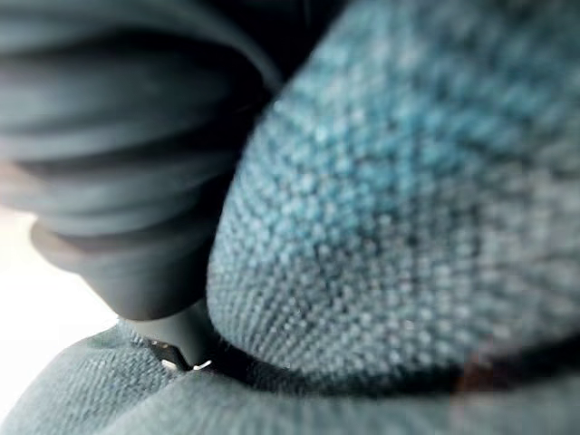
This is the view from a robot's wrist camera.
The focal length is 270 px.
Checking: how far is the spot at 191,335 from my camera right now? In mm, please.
Around 71 mm.

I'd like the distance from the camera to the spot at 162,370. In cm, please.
That's 7.1 cm.

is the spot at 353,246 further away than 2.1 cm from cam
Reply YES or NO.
YES.

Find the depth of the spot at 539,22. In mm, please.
It's roughly 31 mm from the lens.

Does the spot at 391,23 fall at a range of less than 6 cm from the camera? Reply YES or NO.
YES.

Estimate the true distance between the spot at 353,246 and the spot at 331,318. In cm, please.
The distance is about 1.4 cm.

